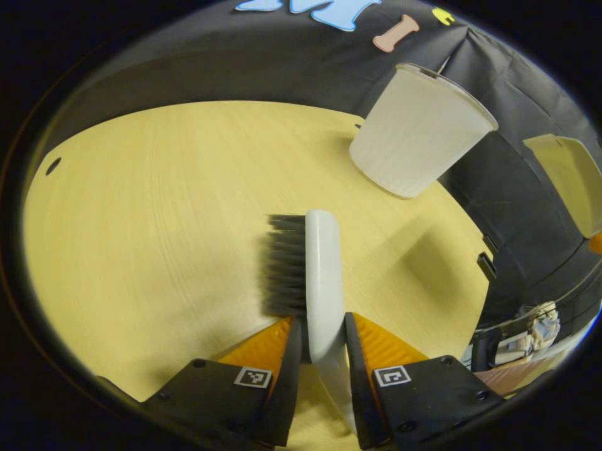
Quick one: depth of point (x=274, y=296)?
14.8 centimetres
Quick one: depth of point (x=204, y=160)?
22.1 centimetres
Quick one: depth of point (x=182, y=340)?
10.5 centimetres
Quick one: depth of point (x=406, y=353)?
7.4 centimetres
